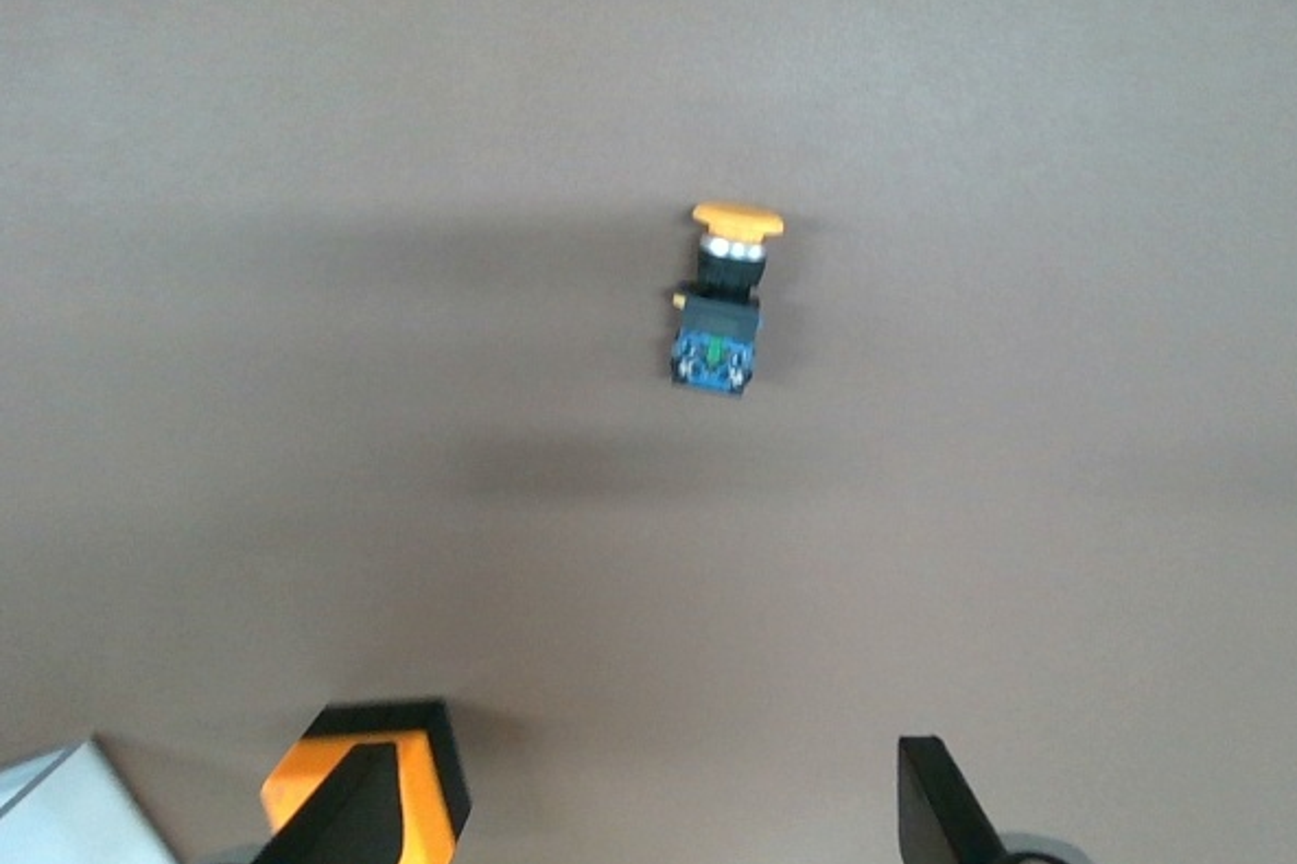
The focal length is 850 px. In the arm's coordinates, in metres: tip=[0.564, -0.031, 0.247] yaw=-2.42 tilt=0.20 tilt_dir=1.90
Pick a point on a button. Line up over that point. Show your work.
Button: pixel (722, 300)
Going straight down, the gripper lands at: (717, 414)
Gap right in the image ≈ 0.004 m
Gap up in the image ≈ 0.058 m
Image right, in the arm's axes = (cos(yaw), sin(yaw)) = (cos(-2.42), sin(-2.42)) = (-0.751, -0.661)
Image up, in the arm's axes = (-sin(yaw), cos(yaw)) = (0.661, -0.751)
Move = gap right × image right + gap up × image up = 0.004 × (-0.751, -0.661) + 0.058 × (0.661, -0.751) = (0.035, -0.046) m
Target = tip + move = (0.564, -0.031) + (0.035, -0.046) = (0.599, -0.077) m
Distance to move = √(0.035² + (-0.046)²) = 0.058 m
Already lined up (within 0.02 m)? 0.058 ≥ 0.02, so no
